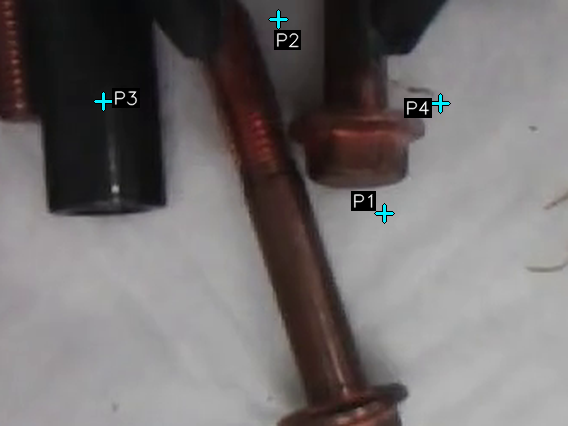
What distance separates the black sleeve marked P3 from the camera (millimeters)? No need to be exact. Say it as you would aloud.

One hundred twenty-one millimetres

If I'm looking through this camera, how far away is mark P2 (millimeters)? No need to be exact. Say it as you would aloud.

One hundred thirty-three millimetres

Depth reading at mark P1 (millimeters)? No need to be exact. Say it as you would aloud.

One hundred thirty-one millimetres

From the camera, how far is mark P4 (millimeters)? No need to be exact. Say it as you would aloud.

One hundred thirty-two millimetres

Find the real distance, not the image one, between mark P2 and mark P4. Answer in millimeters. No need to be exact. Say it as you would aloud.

Twenty-nine millimetres

